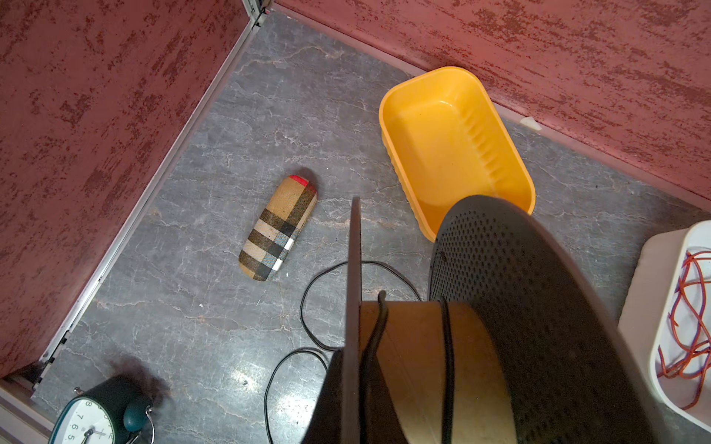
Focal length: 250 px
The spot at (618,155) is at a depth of 0.424 meters.
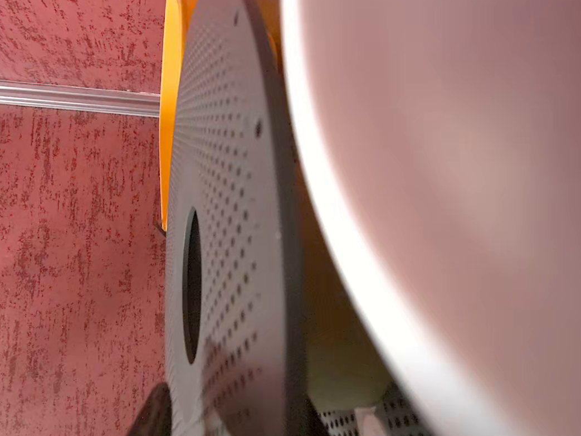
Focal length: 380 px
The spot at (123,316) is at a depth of 0.707 meters.
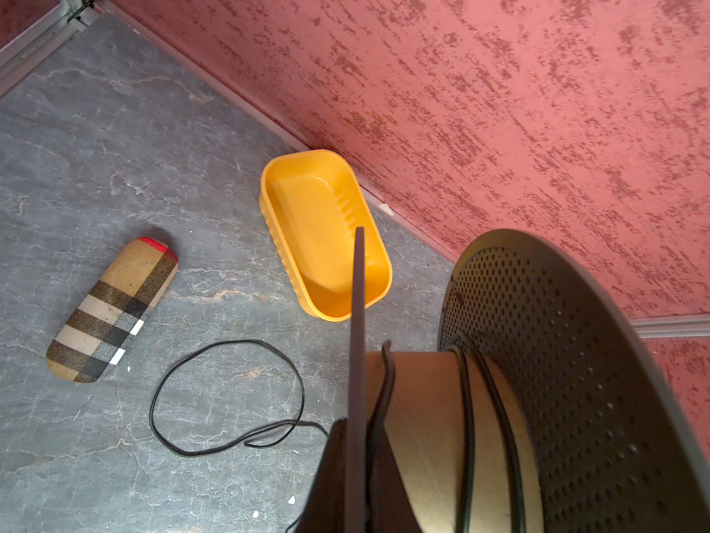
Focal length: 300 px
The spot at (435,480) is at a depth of 0.098 meters.
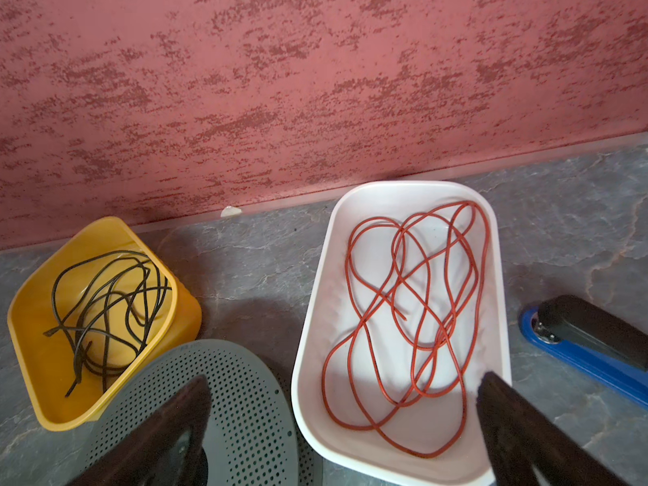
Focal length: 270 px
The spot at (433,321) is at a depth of 0.276 meters.
